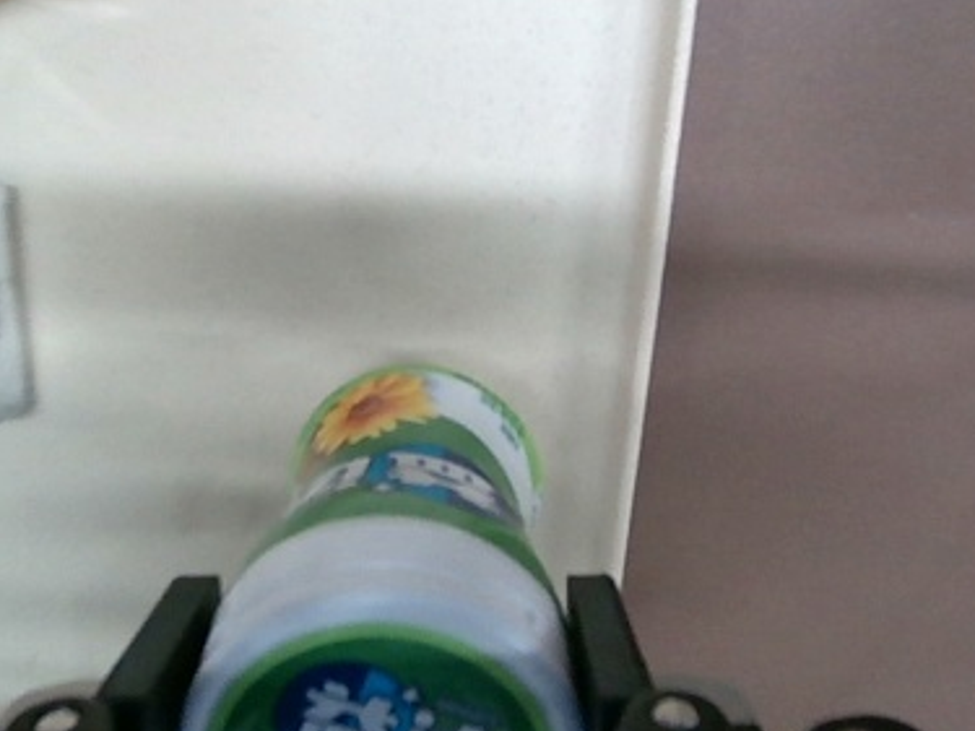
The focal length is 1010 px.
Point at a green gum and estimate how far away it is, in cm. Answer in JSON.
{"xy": [391, 688], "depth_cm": 12.1}
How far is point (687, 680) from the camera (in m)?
0.257
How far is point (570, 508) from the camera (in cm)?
24.9
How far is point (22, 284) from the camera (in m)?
0.240
